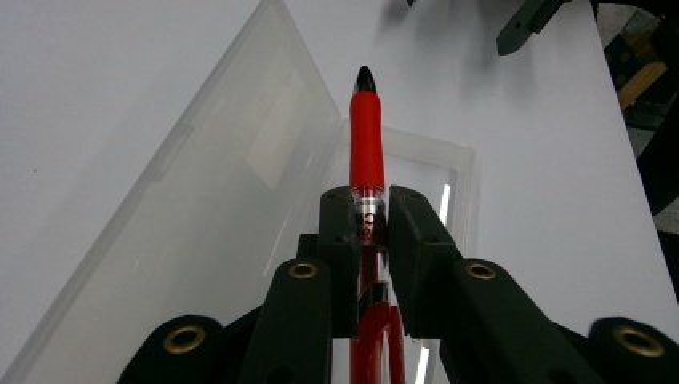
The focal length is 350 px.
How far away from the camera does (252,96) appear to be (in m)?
0.129

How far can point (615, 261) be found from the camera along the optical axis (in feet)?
0.565

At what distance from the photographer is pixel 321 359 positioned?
0.048 meters

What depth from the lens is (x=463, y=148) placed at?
7.48 inches

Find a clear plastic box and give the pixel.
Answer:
(452, 170)

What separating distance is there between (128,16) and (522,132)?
292 millimetres

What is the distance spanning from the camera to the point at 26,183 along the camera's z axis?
0.184 meters

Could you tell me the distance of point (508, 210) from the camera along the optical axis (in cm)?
18.5

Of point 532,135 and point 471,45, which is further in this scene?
point 471,45

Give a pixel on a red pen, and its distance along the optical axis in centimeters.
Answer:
(365, 135), 10.6 centimeters

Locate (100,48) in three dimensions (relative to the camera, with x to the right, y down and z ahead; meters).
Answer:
(-0.168, -0.101, 0.241)

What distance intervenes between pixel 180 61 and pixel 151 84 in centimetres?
2.6

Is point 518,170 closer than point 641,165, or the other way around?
point 518,170

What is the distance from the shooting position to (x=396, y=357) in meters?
0.083

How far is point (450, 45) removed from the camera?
0.829ft

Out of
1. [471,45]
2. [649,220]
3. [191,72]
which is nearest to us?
[649,220]

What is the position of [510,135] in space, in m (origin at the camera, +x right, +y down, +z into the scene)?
(0.104, -0.035, 0.211)

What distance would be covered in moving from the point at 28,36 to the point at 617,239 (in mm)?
394

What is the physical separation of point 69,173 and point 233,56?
0.448ft
